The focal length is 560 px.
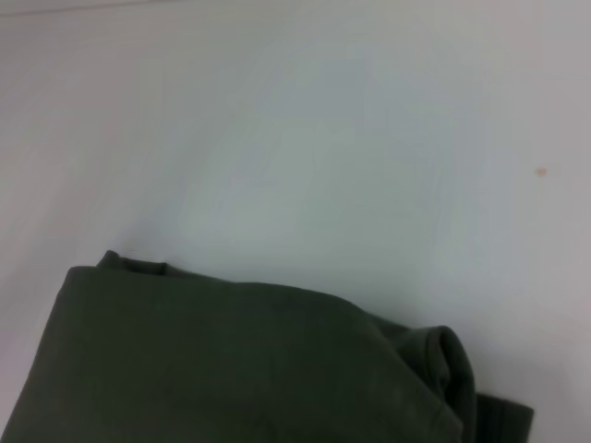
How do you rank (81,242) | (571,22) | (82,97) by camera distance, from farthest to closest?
1. (82,97)
2. (81,242)
3. (571,22)

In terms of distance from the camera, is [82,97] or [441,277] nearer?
[441,277]

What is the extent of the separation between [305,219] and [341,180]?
0.103 feet

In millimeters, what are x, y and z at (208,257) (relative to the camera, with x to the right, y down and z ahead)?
(-58, 22, 347)

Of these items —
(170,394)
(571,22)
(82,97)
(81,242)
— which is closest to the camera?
(170,394)

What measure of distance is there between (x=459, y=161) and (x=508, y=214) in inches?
1.69

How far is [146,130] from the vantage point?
1.442ft

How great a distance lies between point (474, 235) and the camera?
277 millimetres

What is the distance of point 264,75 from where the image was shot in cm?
41.0

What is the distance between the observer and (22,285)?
412 mm

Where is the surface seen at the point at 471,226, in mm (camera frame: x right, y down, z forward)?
(85, 2, 279)

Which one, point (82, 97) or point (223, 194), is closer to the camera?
point (223, 194)

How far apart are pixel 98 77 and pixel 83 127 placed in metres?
0.06

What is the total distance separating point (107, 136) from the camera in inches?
18.08

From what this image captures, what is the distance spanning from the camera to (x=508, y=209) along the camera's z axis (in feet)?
0.91

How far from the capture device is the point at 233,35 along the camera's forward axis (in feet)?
1.48

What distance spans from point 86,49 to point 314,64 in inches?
10.76

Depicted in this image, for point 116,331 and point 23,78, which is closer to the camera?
point 116,331

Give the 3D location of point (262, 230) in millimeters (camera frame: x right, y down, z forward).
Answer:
(-23, 4, 339)

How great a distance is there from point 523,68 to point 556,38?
2.5 cm

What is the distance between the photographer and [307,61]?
396 mm

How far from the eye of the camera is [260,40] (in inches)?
17.02

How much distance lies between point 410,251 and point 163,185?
7.64 inches
